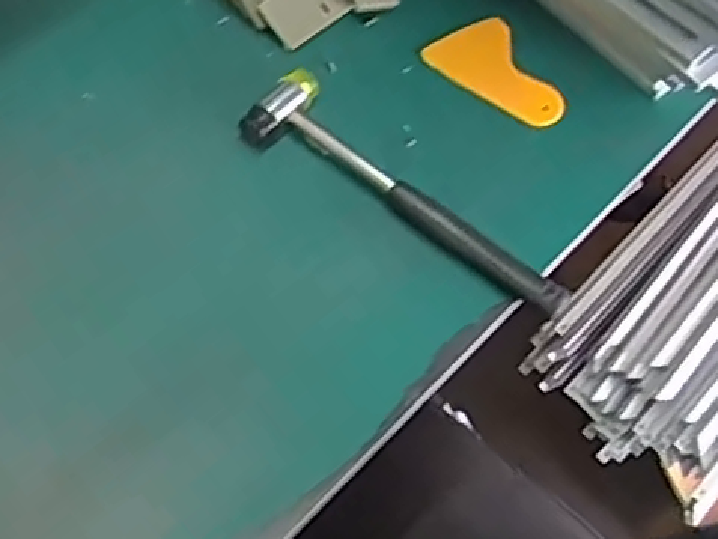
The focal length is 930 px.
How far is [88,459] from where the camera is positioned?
2.313 feet

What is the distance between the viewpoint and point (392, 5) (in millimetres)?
686

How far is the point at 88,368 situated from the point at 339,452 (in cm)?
20.2

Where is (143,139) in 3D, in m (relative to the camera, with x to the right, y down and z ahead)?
(-0.158, -0.096, 0.672)

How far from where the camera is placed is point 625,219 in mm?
1258

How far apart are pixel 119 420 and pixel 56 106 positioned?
0.242 meters

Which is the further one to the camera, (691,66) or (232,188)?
(232,188)

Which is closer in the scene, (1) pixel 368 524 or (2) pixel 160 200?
(2) pixel 160 200

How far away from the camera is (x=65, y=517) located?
699 millimetres

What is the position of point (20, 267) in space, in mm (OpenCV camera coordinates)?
(-258, -2, 698)

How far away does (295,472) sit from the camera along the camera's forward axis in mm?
687

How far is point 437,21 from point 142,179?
254mm

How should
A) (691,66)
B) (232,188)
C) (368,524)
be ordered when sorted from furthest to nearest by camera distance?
(368,524), (232,188), (691,66)

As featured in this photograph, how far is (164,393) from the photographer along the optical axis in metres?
0.704

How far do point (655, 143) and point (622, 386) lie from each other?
0.220 metres

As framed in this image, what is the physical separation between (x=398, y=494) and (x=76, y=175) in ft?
1.195

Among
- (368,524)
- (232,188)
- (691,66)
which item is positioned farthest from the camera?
(368,524)

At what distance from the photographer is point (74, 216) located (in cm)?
69.3

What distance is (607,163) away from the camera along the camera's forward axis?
2.197 feet

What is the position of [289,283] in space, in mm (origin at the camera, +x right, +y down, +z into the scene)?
(-50, 10, 668)

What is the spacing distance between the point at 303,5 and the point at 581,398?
391 millimetres

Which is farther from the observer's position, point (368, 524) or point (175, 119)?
point (368, 524)

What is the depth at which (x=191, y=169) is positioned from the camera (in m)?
0.670
